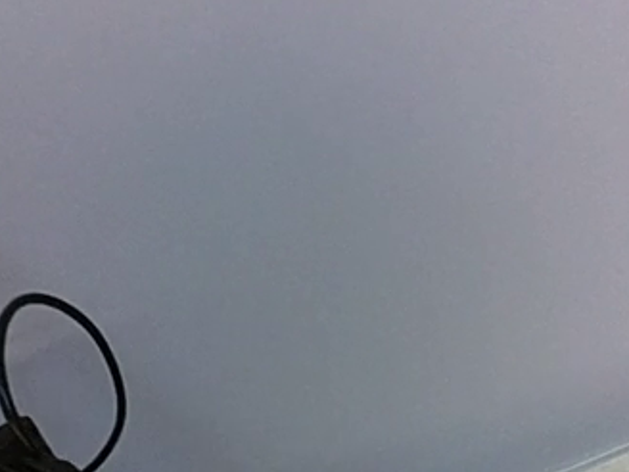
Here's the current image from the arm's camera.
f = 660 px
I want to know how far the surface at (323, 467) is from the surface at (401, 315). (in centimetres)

roughly 17.5 centimetres

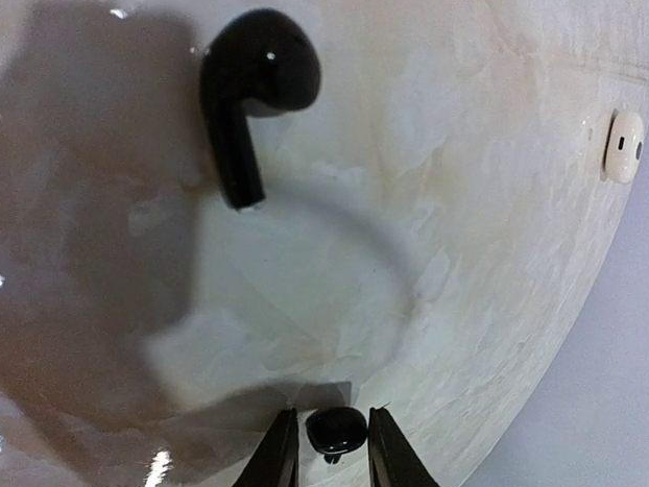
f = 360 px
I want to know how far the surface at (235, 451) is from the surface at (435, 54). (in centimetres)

roughly 11.6 centimetres

